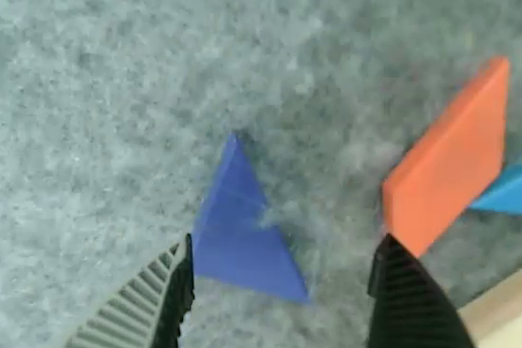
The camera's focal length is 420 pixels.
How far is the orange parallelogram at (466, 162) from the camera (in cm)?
13.7
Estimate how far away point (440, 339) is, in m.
0.084
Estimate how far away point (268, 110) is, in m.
0.129
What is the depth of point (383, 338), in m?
0.086
